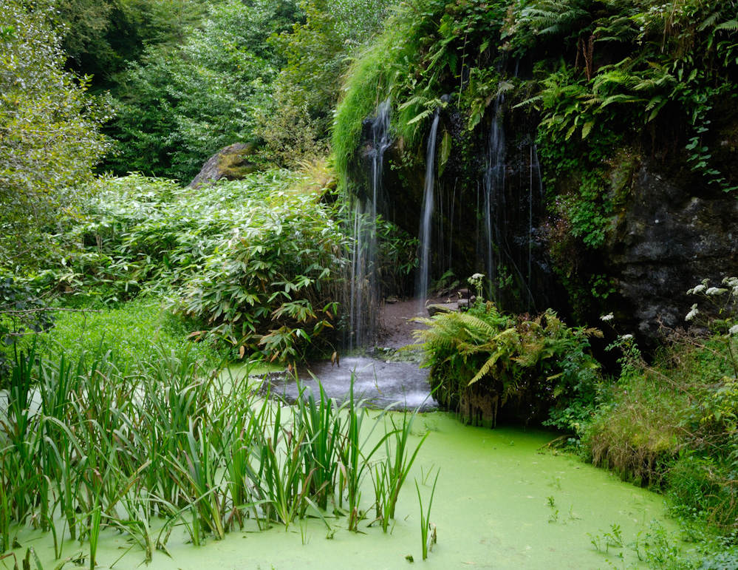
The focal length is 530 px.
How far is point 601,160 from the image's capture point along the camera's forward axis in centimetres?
449

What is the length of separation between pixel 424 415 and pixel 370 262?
3261 mm

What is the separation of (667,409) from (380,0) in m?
8.39

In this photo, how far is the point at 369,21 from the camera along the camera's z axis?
9562 millimetres

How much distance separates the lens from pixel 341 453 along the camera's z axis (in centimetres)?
269

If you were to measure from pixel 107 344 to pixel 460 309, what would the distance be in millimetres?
3430

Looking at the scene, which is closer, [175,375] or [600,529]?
[600,529]

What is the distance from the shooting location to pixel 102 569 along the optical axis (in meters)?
2.13

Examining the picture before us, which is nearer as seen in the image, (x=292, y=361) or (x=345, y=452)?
(x=345, y=452)

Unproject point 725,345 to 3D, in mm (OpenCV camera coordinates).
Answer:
(2370, 403, 3533)

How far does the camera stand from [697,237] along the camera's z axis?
408 cm

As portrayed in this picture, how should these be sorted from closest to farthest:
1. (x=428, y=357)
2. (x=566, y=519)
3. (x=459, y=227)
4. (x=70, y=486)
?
1. (x=70, y=486)
2. (x=566, y=519)
3. (x=428, y=357)
4. (x=459, y=227)

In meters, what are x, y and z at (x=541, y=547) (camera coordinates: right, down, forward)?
(0.80, 1.21, 2.46)

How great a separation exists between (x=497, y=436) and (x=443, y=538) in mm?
1679

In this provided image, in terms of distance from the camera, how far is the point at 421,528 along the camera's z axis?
248 centimetres

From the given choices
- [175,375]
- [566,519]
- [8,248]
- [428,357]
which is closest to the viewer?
[566,519]

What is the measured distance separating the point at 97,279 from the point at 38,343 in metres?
2.98

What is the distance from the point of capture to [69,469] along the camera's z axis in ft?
7.64

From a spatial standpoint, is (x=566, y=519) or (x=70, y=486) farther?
(x=566, y=519)

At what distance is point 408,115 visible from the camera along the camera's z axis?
5684mm

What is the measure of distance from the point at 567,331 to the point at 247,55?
13.8 metres

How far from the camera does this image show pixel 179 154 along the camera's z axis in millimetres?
15273

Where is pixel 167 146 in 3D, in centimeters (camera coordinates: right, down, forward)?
(-616, -422, 1622)
